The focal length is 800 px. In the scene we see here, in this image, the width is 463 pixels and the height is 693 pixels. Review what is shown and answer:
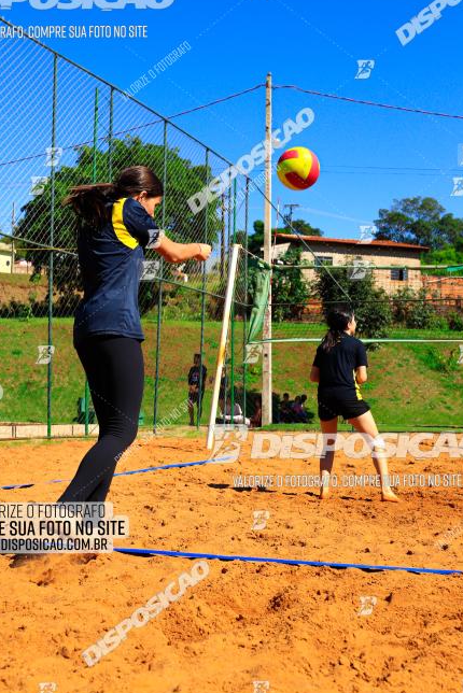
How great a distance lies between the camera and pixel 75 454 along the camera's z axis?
8383mm

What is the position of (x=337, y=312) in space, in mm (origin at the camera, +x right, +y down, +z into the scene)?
(942, -304, 7127)

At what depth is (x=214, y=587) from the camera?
360 centimetres

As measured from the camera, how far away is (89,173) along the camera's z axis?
11.4 meters

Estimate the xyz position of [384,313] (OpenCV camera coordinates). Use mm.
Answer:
(4122, -892, 21585)

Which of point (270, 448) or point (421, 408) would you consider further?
point (421, 408)

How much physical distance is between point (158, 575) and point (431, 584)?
1.24 m

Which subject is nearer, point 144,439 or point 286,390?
point 144,439

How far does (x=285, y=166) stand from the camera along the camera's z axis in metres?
12.8

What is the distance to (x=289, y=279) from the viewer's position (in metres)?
22.5

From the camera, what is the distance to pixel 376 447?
21.3ft

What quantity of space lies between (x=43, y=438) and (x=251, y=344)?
7.22m

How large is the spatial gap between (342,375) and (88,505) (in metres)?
3.56

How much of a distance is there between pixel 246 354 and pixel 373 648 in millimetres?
13316

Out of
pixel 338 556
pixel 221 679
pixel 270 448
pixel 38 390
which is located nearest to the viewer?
pixel 221 679

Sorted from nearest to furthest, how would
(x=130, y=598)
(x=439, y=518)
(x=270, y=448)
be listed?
(x=130, y=598) → (x=439, y=518) → (x=270, y=448)

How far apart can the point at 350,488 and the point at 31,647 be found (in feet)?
15.3

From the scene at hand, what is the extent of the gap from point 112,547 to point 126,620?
0.94 m

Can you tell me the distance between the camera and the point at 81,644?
2955 mm

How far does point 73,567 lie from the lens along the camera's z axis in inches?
149

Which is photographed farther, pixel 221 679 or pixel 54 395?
pixel 54 395

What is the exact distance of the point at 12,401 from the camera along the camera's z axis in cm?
2280

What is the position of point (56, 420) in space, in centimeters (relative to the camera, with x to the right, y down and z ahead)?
(-488, 205, 2224)
